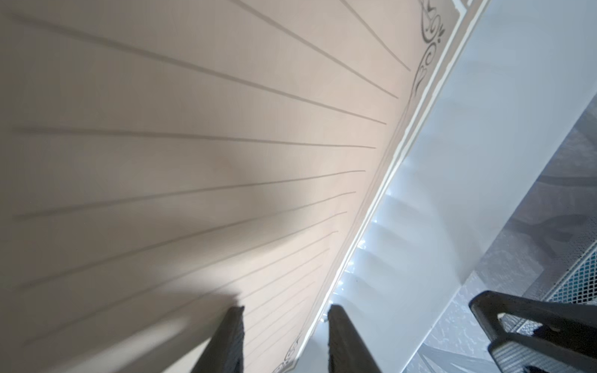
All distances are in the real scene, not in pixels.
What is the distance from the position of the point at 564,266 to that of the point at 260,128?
0.647 metres

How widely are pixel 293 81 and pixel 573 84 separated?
15.0 cm

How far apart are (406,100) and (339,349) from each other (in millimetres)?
110

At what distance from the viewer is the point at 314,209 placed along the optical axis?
0.109 meters

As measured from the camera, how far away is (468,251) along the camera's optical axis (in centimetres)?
16.0

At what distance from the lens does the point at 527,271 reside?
508 millimetres

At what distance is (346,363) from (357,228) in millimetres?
108

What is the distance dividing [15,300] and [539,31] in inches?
8.29

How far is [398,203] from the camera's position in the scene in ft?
0.582

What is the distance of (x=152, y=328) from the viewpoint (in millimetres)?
63

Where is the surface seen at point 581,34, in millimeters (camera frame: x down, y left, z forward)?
(-68, -134, 124)

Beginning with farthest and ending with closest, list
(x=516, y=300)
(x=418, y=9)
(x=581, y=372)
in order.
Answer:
(x=516, y=300) > (x=581, y=372) > (x=418, y=9)

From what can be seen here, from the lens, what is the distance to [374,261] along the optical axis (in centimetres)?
19.1

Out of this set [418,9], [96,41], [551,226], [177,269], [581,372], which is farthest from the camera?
[551,226]

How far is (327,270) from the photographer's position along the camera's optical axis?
0.170 metres

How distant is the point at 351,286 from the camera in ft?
0.666

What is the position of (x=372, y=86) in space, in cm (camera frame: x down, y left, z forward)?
(-3.5, -2.7, 9.3)

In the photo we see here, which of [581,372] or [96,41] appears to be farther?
[581,372]

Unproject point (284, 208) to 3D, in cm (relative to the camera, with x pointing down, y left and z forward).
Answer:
(0.7, 0.5, 8.7)

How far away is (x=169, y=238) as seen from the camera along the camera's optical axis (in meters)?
0.055

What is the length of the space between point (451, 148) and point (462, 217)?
0.040 m

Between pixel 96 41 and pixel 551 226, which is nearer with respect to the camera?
pixel 96 41

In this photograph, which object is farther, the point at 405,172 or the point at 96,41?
the point at 405,172
